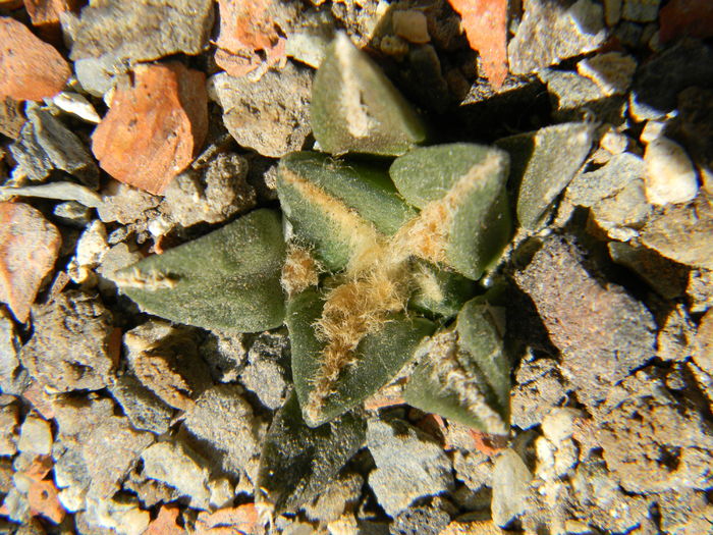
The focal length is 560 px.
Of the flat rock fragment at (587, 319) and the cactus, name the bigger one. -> cactus
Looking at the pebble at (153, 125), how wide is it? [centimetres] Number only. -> 1.0
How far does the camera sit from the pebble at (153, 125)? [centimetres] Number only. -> 5.5
